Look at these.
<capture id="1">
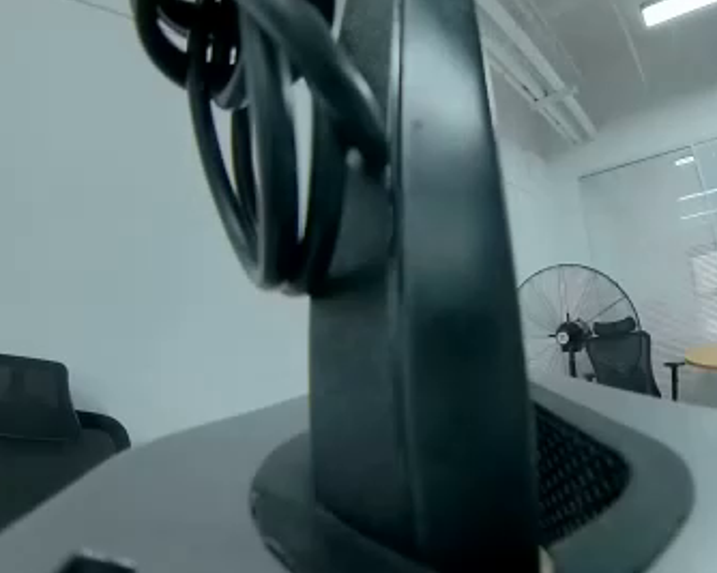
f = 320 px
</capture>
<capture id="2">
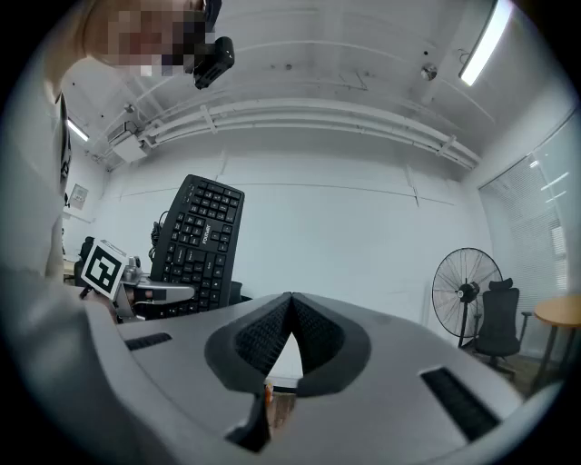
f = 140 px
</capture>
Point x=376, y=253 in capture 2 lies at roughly 57.3 centimetres from the camera.
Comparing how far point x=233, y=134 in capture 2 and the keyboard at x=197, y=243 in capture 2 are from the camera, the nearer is the keyboard at x=197, y=243 in capture 2.
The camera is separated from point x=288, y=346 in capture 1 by 61.0 centimetres.
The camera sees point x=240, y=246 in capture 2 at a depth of 69.3 centimetres.
